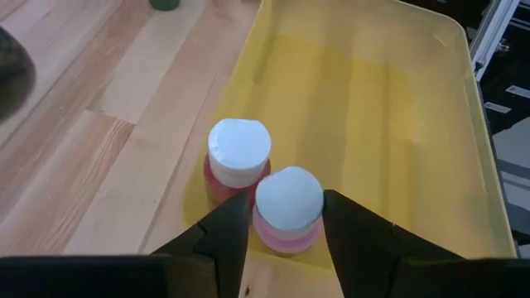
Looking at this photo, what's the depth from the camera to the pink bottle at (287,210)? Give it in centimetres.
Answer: 9.9 centimetres
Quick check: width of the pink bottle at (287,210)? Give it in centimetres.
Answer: 2.5 centimetres
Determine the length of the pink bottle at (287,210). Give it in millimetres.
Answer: 36 millimetres
